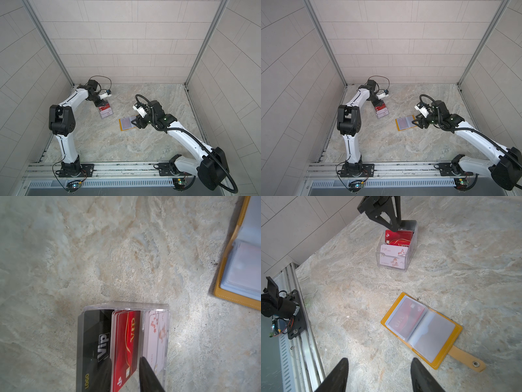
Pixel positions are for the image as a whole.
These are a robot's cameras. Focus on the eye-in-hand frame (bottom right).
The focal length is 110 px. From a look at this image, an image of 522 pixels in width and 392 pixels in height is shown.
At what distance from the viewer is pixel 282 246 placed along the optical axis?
48.5 centimetres

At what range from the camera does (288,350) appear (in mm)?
315

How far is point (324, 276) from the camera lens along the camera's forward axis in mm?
440

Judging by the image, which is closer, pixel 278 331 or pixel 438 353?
pixel 438 353

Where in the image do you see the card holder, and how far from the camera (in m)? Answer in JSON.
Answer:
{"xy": [463, 356], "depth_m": 0.232}

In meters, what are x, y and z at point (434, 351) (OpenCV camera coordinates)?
(0.092, 0.118, 0.247)

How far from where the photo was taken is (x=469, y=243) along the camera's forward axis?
14.00 inches

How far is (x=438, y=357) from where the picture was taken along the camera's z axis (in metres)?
0.242

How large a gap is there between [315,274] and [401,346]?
455mm

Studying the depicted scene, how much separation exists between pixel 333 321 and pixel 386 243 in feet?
0.974

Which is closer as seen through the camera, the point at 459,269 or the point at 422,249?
the point at 459,269

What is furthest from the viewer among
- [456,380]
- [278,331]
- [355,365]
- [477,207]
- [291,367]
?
[477,207]

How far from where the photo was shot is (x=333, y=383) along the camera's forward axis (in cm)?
5.8

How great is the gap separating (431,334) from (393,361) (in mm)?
106

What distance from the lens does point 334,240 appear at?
1.745 ft

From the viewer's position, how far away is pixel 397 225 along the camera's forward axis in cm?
30.0

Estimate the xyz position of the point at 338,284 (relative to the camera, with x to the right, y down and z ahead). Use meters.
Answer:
(-0.203, -0.033, 0.400)

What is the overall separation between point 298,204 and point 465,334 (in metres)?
0.744
